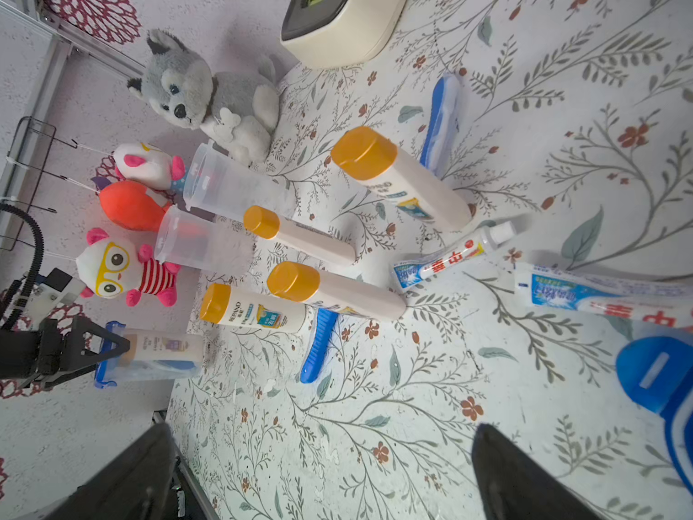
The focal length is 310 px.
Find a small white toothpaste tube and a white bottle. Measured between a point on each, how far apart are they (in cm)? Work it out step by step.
Small white toothpaste tube: at (481, 243), depth ≈ 21.6 cm
White bottle: at (368, 157), depth ≈ 17.7 cm
Gap in the image plane ≈ 9.5 cm
Depth gap = 21.6 - 17.7 = 3.9 cm
Distance = √(gap in the image plane² + depth gap²) = √(9.5² + 3.9²) = 10.3 cm
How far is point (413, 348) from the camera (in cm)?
25.7
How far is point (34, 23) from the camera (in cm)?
61.7
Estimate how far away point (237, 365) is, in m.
0.49
